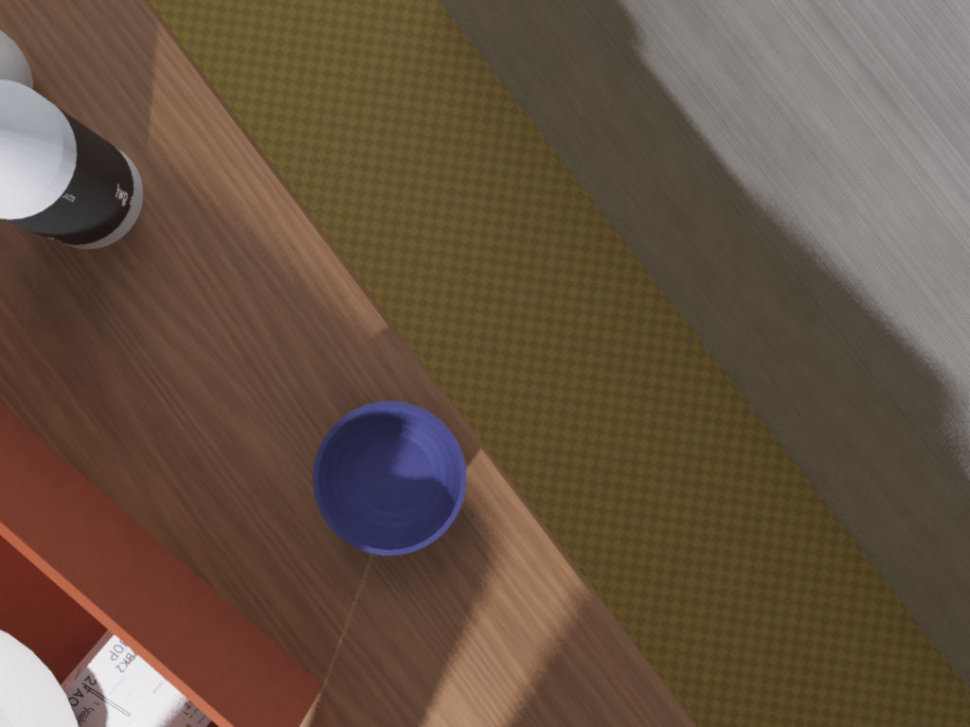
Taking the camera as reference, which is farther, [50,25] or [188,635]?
[50,25]

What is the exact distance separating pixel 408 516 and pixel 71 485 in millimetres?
185

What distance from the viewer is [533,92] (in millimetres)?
1170

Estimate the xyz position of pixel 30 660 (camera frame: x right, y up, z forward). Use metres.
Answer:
(-0.229, -0.149, 0.482)

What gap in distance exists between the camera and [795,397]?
1057 mm

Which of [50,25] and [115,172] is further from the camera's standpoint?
[50,25]

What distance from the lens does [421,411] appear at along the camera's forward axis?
0.519 metres

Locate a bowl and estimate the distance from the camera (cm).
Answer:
[389, 478], 54.4 cm

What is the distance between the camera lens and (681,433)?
1.260 m

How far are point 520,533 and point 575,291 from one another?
2.471 feet

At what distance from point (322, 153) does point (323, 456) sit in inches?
32.87

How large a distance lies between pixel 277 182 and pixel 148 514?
0.672ft

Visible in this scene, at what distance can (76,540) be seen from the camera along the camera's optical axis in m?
0.469

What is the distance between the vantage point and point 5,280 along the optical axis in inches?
21.79

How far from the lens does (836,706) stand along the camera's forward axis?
124.5 centimetres

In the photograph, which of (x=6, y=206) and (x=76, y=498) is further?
(x=76, y=498)

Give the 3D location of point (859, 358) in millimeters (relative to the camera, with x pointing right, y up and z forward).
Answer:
(318, 4, 814)

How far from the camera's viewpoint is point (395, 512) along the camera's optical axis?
543 millimetres
